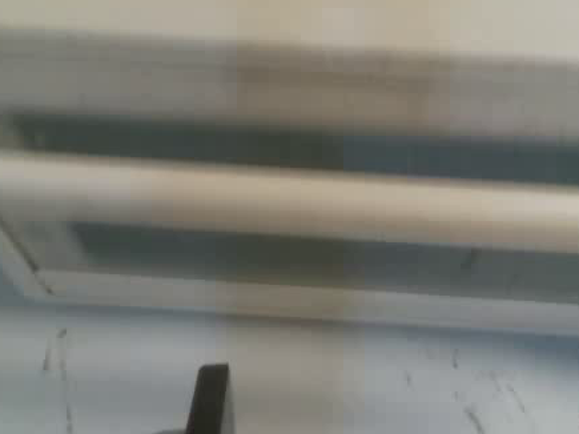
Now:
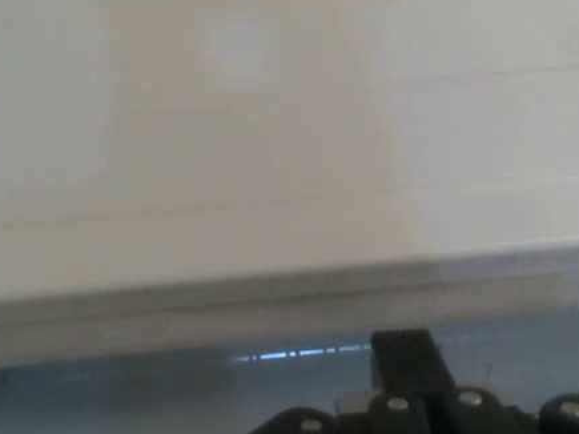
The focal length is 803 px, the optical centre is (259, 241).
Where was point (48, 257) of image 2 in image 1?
[180, 16]
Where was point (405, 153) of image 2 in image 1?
out of view
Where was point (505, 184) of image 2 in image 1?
[515, 14]
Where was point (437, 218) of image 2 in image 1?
[459, 30]
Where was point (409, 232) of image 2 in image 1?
[437, 36]
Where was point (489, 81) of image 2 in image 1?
out of view
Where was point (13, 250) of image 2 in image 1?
[157, 9]
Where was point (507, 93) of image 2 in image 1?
out of view
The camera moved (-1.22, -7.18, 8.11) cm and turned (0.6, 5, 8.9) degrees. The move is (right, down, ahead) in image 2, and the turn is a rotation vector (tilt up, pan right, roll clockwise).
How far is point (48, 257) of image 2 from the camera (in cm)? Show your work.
Same point in image 1: (180, 16)
Lens distortion: small
With the camera's turn undone = (180, 16) rotated by (-0.6, -5, -8.9) degrees = (75, 42)
Shift in y = 42 - 257 = -215 px
Pixels from centre = 42 - 241 = -199 px
Depth = (focal length * move down - pixels from centre * move ahead) / shift = (803 * (-7.18) - (-199) * 8.11) / (-215) = (-5765.54 - (-1613.89)) / (-215) = -4151.65 / (-215) = 19.3 cm
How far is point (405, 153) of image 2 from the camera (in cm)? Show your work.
Same point in image 1: out of view, so can't triangulate
Estimated depth: about 20.9 cm
